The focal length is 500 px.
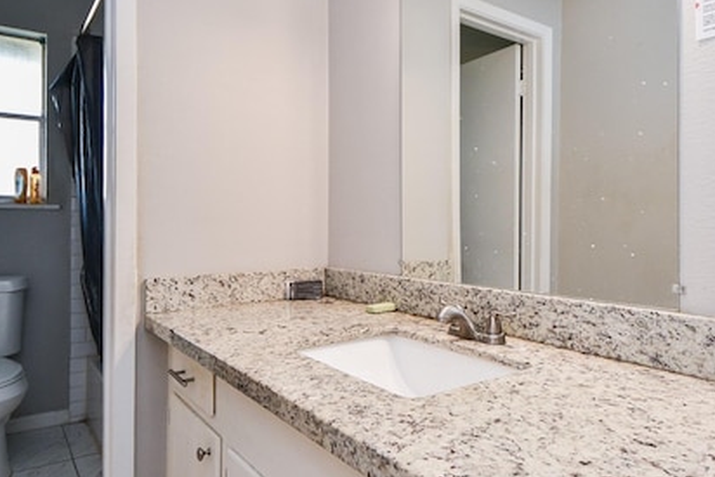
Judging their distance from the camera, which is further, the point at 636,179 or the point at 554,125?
the point at 554,125

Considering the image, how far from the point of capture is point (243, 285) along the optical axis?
158 centimetres

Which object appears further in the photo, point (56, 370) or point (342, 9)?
point (56, 370)

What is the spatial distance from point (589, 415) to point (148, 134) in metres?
1.32

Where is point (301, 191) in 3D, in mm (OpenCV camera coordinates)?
(-183, -159, 1717)

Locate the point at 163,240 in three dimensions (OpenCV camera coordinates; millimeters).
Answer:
(-541, 6, 1478)

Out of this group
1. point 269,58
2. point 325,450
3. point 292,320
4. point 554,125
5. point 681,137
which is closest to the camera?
point 325,450

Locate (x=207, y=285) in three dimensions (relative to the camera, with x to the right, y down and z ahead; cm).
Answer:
(-43, 14, 152)

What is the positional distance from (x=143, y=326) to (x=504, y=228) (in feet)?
3.36

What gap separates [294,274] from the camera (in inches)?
66.7

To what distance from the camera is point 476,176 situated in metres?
1.28

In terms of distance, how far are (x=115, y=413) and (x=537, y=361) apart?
45.6 inches

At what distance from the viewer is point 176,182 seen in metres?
1.49

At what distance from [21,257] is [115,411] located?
1.66 m

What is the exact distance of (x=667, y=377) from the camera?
0.76 metres

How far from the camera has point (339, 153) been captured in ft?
5.63

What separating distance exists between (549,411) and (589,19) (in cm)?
81

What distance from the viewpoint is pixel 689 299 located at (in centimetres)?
79

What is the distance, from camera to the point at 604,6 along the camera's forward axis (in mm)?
956

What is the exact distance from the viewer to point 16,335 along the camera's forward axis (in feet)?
8.37

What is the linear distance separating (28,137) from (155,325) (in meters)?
2.09

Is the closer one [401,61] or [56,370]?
[401,61]

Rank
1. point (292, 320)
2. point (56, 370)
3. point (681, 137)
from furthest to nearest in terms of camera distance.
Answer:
point (56, 370)
point (292, 320)
point (681, 137)
